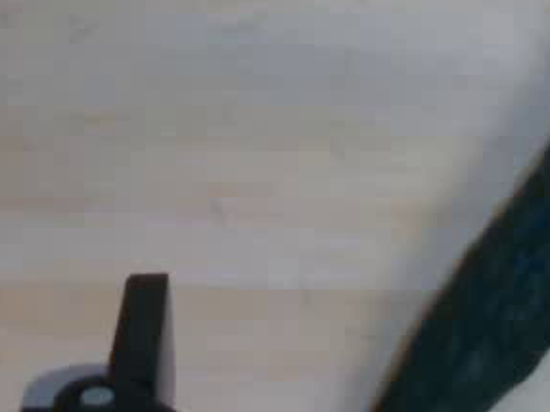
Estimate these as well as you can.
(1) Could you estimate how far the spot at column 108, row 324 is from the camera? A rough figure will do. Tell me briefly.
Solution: About 36 centimeters.
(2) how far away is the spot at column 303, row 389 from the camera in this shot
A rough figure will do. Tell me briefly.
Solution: Around 35 centimeters.
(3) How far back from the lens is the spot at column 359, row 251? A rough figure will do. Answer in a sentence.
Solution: That's 36 centimeters.
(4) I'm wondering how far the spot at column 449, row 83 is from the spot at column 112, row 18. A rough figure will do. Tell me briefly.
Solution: Roughly 11 centimeters.
